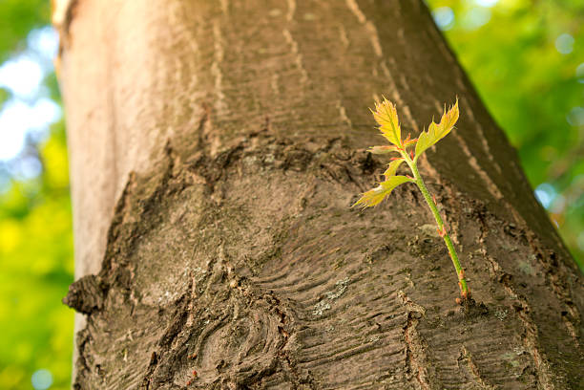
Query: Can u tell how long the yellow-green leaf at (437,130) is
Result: 0.038 m
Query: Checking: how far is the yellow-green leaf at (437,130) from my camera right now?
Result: 0.389 m
